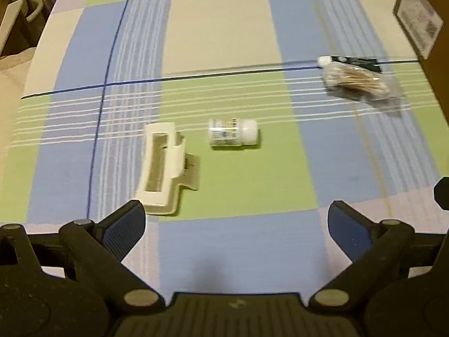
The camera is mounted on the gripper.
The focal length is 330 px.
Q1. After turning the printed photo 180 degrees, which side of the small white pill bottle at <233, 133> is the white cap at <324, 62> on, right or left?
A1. Left.

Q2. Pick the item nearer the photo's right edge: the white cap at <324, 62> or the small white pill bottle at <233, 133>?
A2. The white cap.

